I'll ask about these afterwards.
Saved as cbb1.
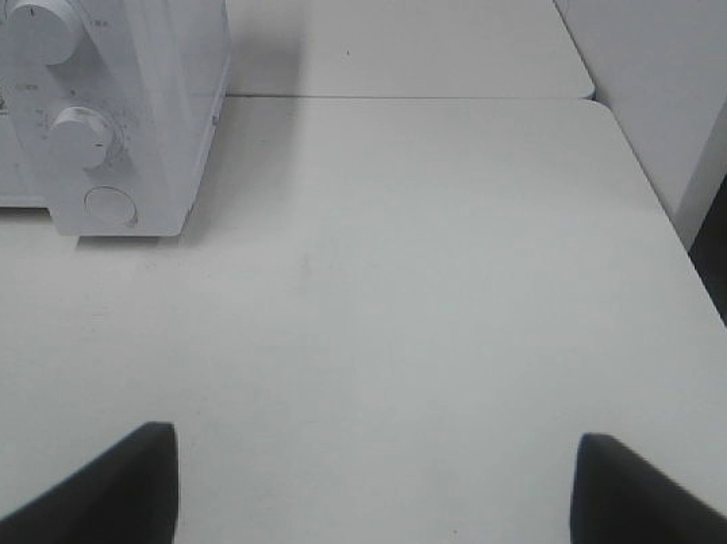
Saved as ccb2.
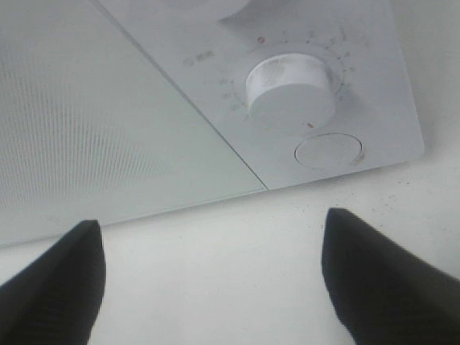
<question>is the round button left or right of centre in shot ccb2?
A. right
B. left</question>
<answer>A</answer>
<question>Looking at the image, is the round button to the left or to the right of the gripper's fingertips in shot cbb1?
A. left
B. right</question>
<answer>A</answer>
